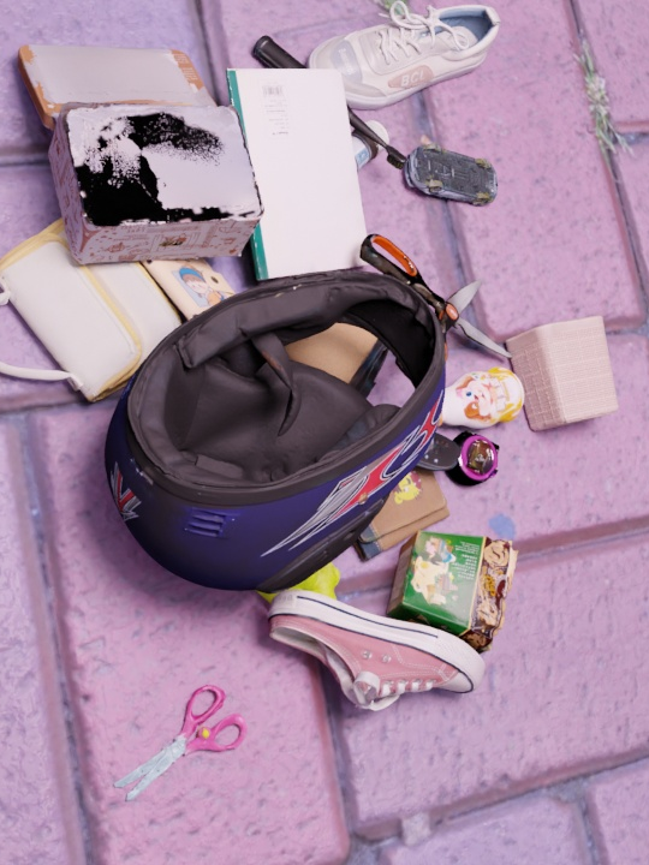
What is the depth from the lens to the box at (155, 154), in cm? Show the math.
Opposite edges: (21, 48), (240, 252)
Physical size across the line of sight: about 29.0 cm
Size in the image = sqrt((240 - 21)^2 + (252 - 48)^2) = 299 px
Focal length: about 1100 px
Distance from the camera = focal length * physical size / size in the image = 1100 * 29.0 / 299 = 106.7 cm
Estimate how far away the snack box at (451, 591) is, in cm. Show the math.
Opposite edges: (394, 577), (506, 603)
Physical size across the line of sight: about 11.9 cm
Size in the image = sqrt((506 - 394)^2 + (603 - 577)^2) = 115 px
Distance from the camera = focal length * physical size / size in the image = 1100 * 11.9 / 115 = 113.8 cm
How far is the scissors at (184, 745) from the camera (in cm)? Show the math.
Opposite edges: (226, 697), (125, 798)
Physical size across the line of sight: about 13.5 cm
Size in the image = sqrt((226 - 125)^2 + (798 - 697)^2) = 143 px
Distance from the camera = focal length * physical size / size in the image = 1100 * 13.5 / 143 = 103.8 cm
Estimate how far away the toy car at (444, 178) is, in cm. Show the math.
Opposite edges: (404, 163), (497, 188)
Physical size across the line of sight: about 11.1 cm
Size in the image = sqrt((497 - 404)^2 + (188 - 163)^2) = 96 px
Distance from the camera = focal length * physical size / size in the image = 1100 * 11.1 / 96 = 127.2 cm
